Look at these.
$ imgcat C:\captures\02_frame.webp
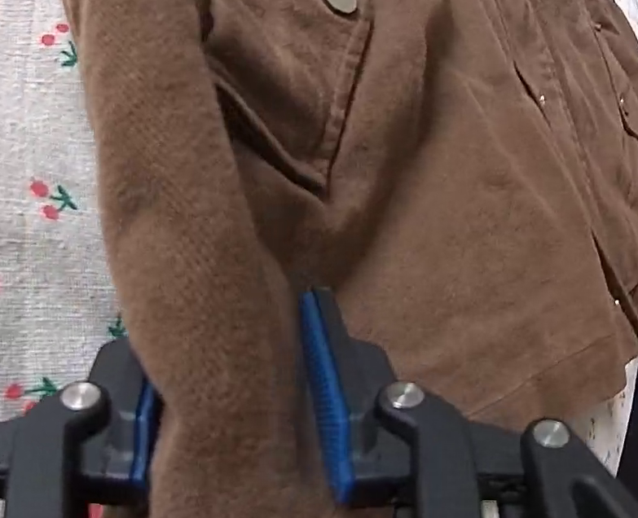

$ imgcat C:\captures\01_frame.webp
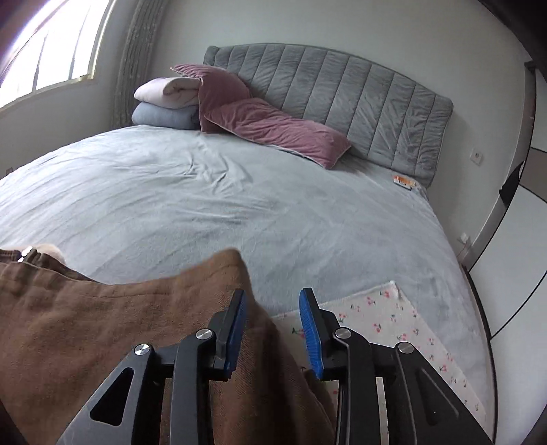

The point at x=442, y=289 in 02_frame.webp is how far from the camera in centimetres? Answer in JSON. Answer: {"estimate_cm": 16.5}
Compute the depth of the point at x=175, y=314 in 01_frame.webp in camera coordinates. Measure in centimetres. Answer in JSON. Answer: {"estimate_cm": 17.0}
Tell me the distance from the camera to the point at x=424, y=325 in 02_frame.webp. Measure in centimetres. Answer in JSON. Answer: {"estimate_cm": 16.0}
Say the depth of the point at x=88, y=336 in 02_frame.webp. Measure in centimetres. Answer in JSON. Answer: {"estimate_cm": 11.3}
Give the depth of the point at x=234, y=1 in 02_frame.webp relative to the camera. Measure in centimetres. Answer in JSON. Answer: {"estimate_cm": 12.8}
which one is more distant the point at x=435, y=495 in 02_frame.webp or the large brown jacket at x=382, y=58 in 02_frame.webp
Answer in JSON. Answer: {"estimate": "large brown jacket at x=382, y=58 in 02_frame.webp"}
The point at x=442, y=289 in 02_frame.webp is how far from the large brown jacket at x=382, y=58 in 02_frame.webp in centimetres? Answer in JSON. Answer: {"estimate_cm": 8.0}
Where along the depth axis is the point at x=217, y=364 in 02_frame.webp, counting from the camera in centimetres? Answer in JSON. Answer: {"estimate_cm": 7.9}
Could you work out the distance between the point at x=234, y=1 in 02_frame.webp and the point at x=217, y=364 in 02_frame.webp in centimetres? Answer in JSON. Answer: {"estimate_cm": 10.3}
